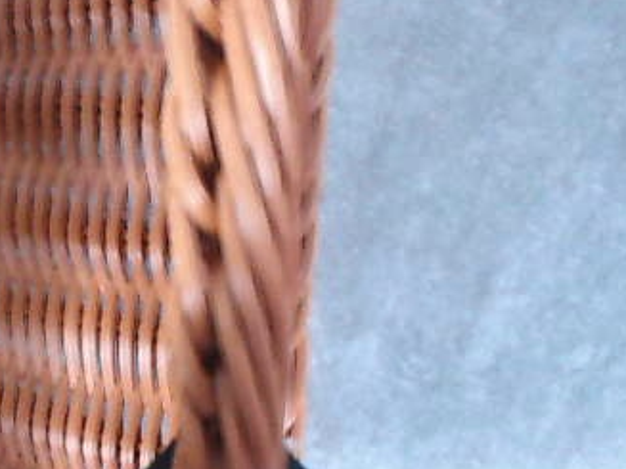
- What is the distance between the camera and point (360, 192)? Tell me briefly.
- Around 270mm.
- What is the distance between the camera and the basket at (20, 142)? Tell me briefly.
- Around 188mm.
- What is the distance between the camera and point (12, 456)? Tell me briefly.
- Around 192mm.
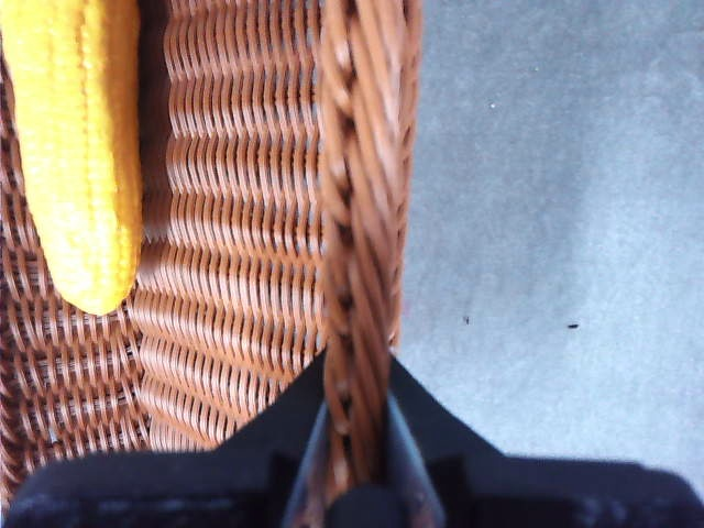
- What is the distance between the camera and the basket at (358, 220)? Tell me briefly.
- Around 93mm.
- What is the distance between the camera and point (440, 180)? Tell me briefly.
- Around 270mm.
- What is the distance between the camera and point (509, 309)? Tell me briefly.
- Around 271mm.
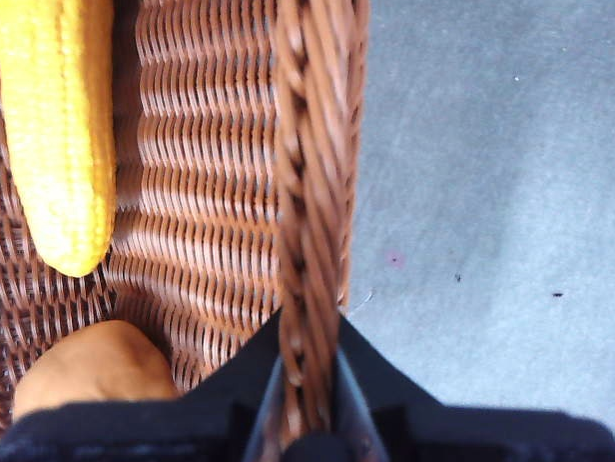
- What is the distance between the camera and the corn at (60, 131)? Tell me briefly.
- Around 190mm.
- What is the distance between the camera and point (239, 282)? Tell me briefly.
- Around 184mm.
- What is the distance between the camera and point (55, 302)? Tell me briefly.
- Around 229mm.
